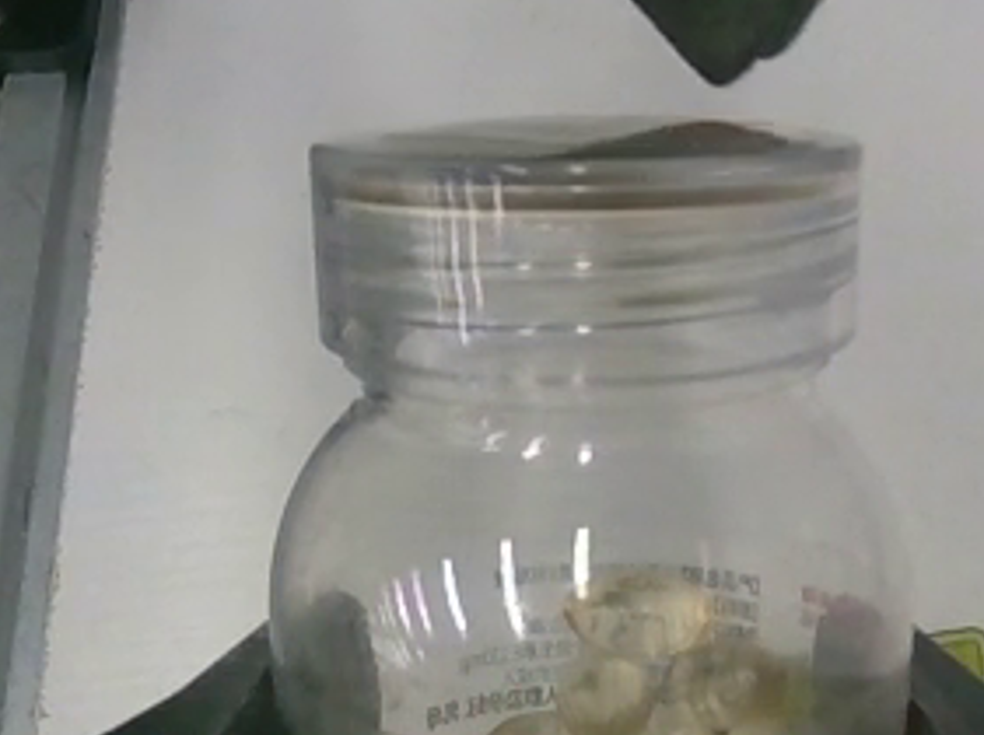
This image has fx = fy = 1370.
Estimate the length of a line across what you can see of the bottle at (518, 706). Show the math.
Real size ≈ 4.8 cm
Endpoints: (285, 706), (905, 706)
Apparent size = 905 − 285 = 620 px
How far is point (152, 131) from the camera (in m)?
0.456
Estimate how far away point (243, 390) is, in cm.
41.4
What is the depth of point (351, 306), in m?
0.087
